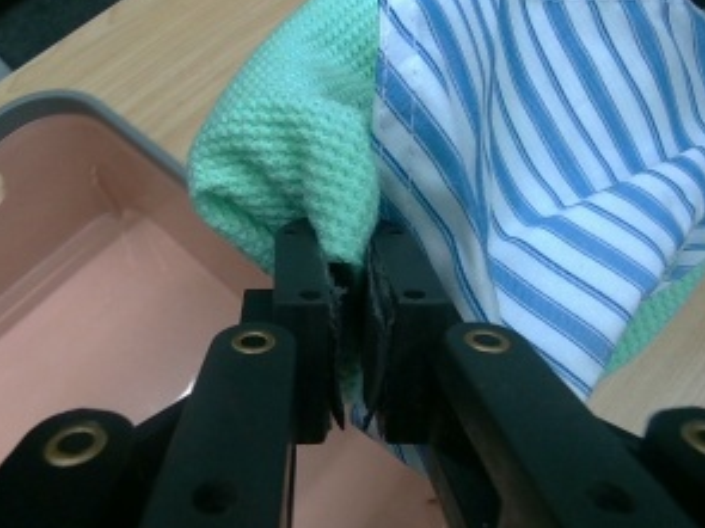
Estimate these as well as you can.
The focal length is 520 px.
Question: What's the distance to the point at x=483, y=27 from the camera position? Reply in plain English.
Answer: 4.3 inches.

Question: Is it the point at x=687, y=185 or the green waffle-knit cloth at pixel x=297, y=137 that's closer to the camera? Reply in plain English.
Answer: The green waffle-knit cloth at pixel x=297, y=137 is closest.

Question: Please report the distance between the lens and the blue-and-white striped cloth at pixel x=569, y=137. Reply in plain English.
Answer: I'd estimate 4.8 inches.

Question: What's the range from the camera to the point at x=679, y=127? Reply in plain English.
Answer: That's 5.1 inches.

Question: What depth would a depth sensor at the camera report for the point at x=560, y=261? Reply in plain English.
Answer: That's 4.3 inches.

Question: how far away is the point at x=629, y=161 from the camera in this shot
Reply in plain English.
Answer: It's roughly 5.0 inches from the lens.

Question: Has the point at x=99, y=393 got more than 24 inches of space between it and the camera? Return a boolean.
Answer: False

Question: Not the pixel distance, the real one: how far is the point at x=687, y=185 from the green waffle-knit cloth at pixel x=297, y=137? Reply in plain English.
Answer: Somewhere around 3.6 inches.

